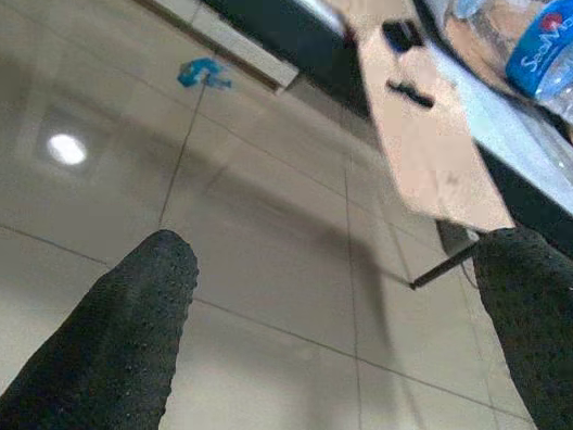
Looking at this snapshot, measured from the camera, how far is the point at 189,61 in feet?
3.907

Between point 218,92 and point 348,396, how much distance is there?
81.7 cm

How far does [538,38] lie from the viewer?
0.229m

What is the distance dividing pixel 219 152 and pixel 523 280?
3.348ft

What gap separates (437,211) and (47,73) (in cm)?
98.0

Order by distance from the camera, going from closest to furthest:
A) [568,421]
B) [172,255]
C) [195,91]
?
[568,421] < [172,255] < [195,91]

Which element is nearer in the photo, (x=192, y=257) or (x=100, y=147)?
(x=192, y=257)

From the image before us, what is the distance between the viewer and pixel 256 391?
2.667 feet

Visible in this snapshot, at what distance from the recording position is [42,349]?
6.5cm

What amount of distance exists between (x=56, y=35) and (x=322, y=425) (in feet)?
3.206

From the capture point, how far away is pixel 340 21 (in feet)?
0.488

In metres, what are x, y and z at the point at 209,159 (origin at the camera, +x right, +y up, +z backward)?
(-0.178, 0.129, -1.037)

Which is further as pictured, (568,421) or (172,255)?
(172,255)

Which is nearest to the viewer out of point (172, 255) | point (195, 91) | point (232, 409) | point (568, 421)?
point (568, 421)

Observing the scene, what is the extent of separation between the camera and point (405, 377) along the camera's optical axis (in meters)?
1.056

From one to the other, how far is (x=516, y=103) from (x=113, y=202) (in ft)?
2.405

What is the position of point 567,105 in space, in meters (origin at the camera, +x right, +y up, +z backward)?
(0.149, 0.058, -0.230)

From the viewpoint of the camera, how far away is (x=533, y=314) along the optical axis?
2.97 inches

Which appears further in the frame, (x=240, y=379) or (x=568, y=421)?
(x=240, y=379)

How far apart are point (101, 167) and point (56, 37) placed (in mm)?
334

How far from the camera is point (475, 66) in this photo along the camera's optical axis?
24.2 centimetres

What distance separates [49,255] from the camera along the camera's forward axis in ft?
2.381

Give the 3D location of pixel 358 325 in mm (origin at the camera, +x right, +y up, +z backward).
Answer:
(171, -262, -1042)
